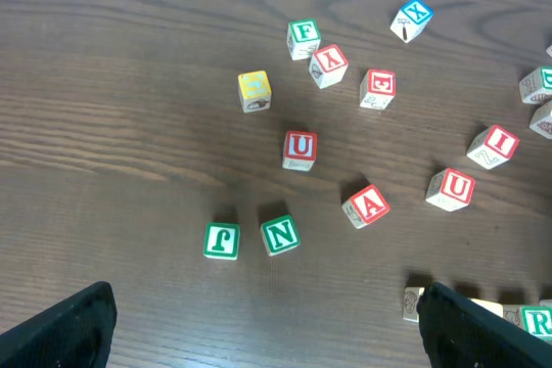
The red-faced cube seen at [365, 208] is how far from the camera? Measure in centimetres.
It's about 31.6 centimetres away.
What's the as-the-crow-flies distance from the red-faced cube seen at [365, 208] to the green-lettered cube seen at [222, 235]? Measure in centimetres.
Estimated: 13.7 centimetres.
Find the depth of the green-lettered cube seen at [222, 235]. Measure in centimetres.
Somewhere near 30.2 centimetres.
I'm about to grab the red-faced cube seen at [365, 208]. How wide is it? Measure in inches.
It measures about 1.5 inches.
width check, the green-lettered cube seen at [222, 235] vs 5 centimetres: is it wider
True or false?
false
